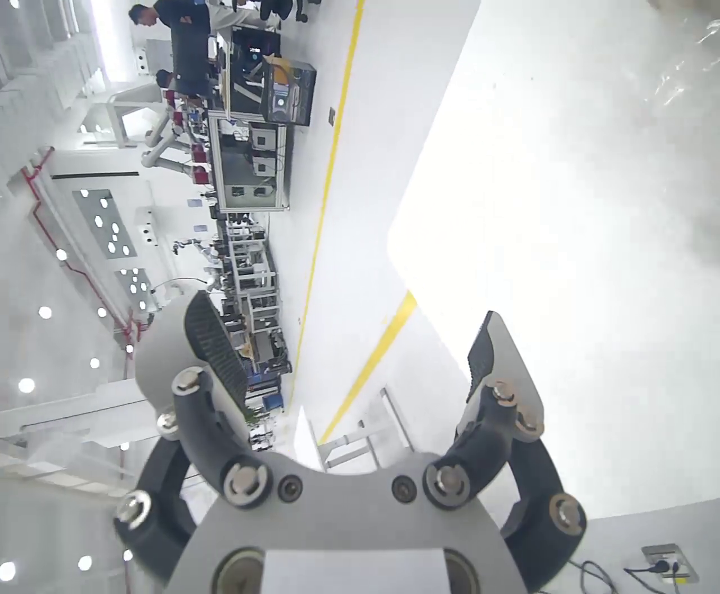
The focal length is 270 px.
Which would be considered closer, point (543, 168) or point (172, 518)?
point (172, 518)

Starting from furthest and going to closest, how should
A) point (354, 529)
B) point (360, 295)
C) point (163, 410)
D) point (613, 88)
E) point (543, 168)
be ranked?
point (360, 295)
point (543, 168)
point (613, 88)
point (163, 410)
point (354, 529)

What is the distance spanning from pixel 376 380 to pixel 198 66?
136.42 inches

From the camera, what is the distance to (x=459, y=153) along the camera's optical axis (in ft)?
1.375

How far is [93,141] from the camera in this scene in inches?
184.64

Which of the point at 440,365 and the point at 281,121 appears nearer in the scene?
the point at 440,365

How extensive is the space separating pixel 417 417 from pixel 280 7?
348.1 cm

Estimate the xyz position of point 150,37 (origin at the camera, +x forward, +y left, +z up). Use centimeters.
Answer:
(358.9, 297.8, 392.3)

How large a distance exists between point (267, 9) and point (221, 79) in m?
0.721

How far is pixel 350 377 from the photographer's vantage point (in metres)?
2.549

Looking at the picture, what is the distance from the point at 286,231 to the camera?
3917 mm

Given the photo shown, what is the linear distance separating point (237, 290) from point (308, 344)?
2.140 m

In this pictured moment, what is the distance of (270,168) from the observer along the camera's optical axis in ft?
10.483

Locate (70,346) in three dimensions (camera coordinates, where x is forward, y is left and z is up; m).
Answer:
(5.217, 5.822, -0.956)

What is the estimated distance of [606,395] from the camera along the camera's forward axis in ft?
0.950

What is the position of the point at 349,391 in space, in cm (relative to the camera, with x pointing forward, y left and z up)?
(264.9, 0.3, -90.3)

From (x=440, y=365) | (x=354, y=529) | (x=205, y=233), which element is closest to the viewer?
(x=354, y=529)

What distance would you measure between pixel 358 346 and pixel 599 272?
2.094m

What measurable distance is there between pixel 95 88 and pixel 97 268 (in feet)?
12.527

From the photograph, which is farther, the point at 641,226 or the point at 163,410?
the point at 641,226

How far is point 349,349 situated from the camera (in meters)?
2.484

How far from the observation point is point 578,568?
845mm

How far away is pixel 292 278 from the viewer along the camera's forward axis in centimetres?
399.9
